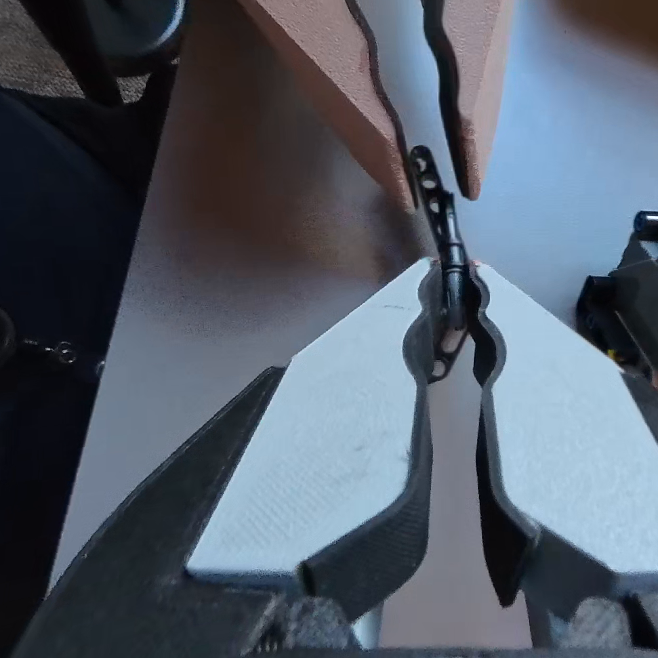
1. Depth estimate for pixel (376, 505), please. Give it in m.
Its depth is about 0.072 m.
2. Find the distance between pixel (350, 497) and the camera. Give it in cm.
Roughly 7.4 cm from the viewpoint.
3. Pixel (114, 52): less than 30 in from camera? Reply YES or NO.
NO.
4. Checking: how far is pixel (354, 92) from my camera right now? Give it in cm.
It's roughly 12.8 cm from the lens.
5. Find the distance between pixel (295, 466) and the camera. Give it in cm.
It's about 8.1 cm away.
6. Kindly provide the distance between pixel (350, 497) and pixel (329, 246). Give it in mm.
That's roughly 121 mm.
